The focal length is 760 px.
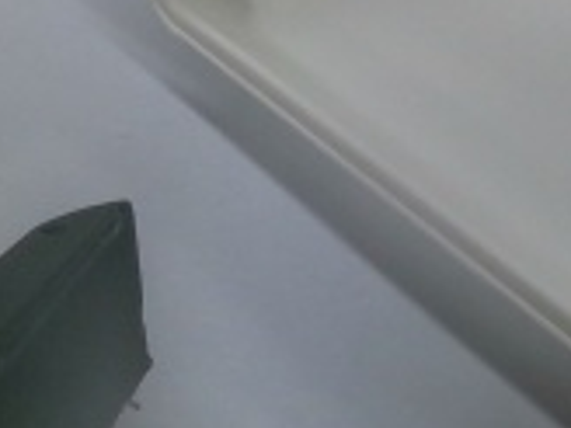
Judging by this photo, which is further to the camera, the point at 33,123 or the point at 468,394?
the point at 33,123

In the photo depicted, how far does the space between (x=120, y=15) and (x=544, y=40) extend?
124 millimetres

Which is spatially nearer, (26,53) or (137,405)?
(137,405)

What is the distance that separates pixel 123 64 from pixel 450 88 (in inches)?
3.66

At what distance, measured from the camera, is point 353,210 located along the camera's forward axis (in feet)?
0.603

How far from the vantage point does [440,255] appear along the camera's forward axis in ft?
0.569

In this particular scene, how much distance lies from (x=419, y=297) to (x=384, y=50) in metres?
0.073

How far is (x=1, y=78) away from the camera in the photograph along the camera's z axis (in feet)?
0.743

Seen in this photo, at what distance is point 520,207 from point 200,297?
0.256 ft

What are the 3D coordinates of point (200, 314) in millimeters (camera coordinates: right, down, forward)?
(-19, 23, 178)

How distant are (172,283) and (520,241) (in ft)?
0.269

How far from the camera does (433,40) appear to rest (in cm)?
20.4

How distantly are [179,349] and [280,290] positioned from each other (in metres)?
0.026

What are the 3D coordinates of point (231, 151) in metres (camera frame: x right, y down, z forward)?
(-0.013, -0.016, 0.199)

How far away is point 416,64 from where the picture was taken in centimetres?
20.1

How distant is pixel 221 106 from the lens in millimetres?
207

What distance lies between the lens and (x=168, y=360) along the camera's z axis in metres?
0.174

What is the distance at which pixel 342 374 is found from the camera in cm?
16.5

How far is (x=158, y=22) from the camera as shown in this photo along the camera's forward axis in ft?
0.745

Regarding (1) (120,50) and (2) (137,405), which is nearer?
(2) (137,405)

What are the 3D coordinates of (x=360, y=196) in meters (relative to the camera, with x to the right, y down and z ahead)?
(0.019, -0.004, 0.185)
